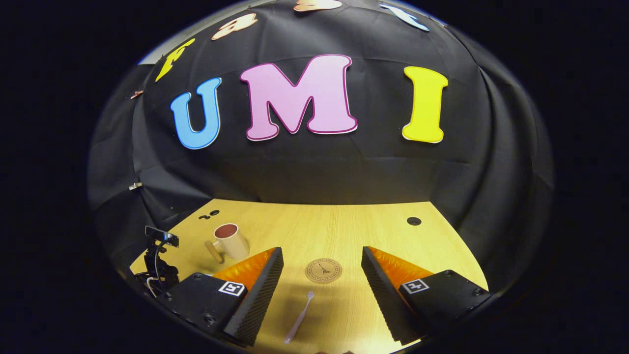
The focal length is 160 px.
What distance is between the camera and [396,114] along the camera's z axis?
1.341 ft

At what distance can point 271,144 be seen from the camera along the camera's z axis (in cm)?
50.4

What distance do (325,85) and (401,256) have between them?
583mm

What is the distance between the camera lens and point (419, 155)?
1.502 feet

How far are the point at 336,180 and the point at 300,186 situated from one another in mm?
136

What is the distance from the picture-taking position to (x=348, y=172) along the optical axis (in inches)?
21.04

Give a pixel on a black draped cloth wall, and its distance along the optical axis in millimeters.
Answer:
(314,167), 539 millimeters

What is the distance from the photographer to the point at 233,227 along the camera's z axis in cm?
37.2

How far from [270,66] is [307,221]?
1.998 feet

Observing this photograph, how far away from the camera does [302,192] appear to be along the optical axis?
607 mm

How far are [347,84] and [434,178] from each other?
49.5cm

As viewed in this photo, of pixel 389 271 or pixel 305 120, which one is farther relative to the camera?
pixel 305 120

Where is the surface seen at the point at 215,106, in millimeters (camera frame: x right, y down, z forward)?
(-366, -310, 431)

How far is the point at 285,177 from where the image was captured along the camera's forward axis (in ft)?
1.884

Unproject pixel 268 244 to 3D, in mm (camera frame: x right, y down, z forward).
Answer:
(-142, 211, 423)

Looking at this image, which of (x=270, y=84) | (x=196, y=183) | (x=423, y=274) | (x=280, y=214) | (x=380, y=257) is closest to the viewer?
(x=423, y=274)

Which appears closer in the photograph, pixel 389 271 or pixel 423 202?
pixel 389 271

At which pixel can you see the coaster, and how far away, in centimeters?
[323, 270], 32.2 centimeters

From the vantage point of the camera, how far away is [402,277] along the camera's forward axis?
7.9cm

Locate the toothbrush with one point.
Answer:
(294, 328)
